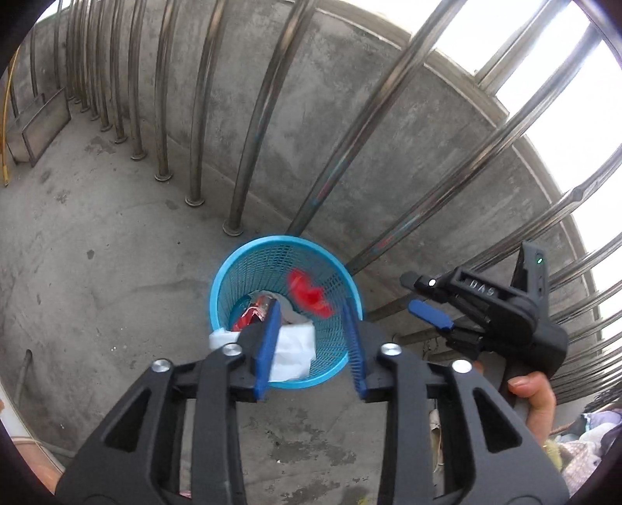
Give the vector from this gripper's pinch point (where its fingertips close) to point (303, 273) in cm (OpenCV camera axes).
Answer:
(-1.8, 1.7, 34.5)

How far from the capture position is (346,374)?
0.541 m

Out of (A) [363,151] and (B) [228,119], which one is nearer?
(A) [363,151]

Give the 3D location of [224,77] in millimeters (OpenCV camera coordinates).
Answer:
(-209, -403, 432)

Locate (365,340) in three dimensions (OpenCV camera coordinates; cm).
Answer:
(2.2, 3.8, 9.1)

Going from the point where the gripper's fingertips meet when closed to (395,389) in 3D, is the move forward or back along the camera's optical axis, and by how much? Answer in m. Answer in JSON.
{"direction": "back", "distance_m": 0.069}

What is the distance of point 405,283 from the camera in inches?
8.67

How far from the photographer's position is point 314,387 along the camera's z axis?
49.8 centimetres

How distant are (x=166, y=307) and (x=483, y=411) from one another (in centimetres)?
56.6

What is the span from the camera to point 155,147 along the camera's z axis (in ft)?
2.063

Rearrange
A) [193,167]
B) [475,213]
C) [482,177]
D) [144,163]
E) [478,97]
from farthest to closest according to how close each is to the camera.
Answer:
[144,163] > [193,167] > [475,213] > [482,177] > [478,97]

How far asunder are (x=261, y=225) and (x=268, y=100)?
39.1 cm

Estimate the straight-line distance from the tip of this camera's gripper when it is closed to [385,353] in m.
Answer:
0.059

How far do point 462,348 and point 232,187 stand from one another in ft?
2.232

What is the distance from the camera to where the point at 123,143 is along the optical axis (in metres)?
0.586

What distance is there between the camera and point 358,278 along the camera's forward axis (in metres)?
0.686

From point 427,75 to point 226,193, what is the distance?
0.590 metres

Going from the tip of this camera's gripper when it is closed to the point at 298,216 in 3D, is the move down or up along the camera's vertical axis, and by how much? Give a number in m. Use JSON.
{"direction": "up", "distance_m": 0.094}

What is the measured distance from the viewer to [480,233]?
430 millimetres

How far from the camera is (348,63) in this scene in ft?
1.068

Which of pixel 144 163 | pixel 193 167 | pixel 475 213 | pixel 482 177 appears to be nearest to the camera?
pixel 482 177

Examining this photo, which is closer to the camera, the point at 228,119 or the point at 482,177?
the point at 482,177

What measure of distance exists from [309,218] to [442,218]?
28.6 centimetres

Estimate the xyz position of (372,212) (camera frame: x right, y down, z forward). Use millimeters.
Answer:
(139, -82, 542)

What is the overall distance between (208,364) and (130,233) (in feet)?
1.990

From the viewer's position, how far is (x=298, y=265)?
0.464m
